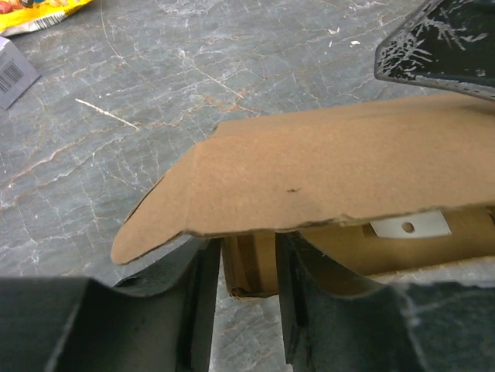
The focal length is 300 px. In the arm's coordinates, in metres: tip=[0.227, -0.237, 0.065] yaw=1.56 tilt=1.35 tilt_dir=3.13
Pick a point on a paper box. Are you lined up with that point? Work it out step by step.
Paper box: pixel (18, 74)
Spot straight below the gripper: (249, 254)
Error right in the image ≈ -0.194 m
Error up in the image ≈ 0.152 m
Image right, in the arm's axes = (cos(yaw), sin(yaw)) = (cos(1.56), sin(1.56)) = (0.011, 1.000)
Image up, in the arm's axes = (-sin(yaw), cos(yaw)) = (-1.000, 0.011)
Move = error right × image right + error up × image up = -0.194 × (0.011, 1.000) + 0.152 × (-1.000, 0.011) = (-0.154, -0.192) m
New position = tip + move = (0.227, -0.237) + (-0.154, -0.192) = (0.073, -0.429) m
Length of the move = √((-0.154)² + (-0.192)²) = 0.246 m
Lined up (within 0.02 m)? 0.246 ≥ 0.02, so no
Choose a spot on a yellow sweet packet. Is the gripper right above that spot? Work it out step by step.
Yellow sweet packet: pixel (21, 15)
Spot straight below the gripper: (249, 254)
Error right in the image ≈ -0.214 m
Error up in the image ≈ 0.226 m
Image right, in the arm's axes = (cos(yaw), sin(yaw)) = (cos(1.56), sin(1.56)) = (0.011, 1.000)
Image up, in the arm's axes = (-sin(yaw), cos(yaw)) = (-1.000, 0.011)
Move = error right × image right + error up × image up = -0.214 × (0.011, 1.000) + 0.226 × (-1.000, 0.011) = (-0.228, -0.212) m
New position = tip + move = (0.227, -0.237) + (-0.228, -0.212) = (-0.001, -0.449) m
Length of the move = √((-0.228)² + (-0.212)²) = 0.311 m
Lined up (within 0.02 m)? 0.311 ≥ 0.02, so no
